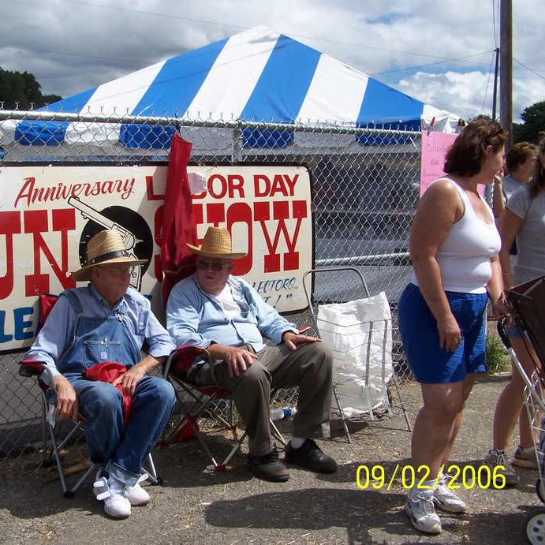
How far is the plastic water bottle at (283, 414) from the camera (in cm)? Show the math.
Opposite edges: (270, 416), (296, 410)
Actual size ≈ 18.5 cm
Size in pixels = √((296 - 270)² + (416 - 410)²) = 27 px
Focal length ≈ 630 px
Distance from the camera = focal length · actual size / size in pixels = 630 · 18.5 / 27 = 431.7 cm
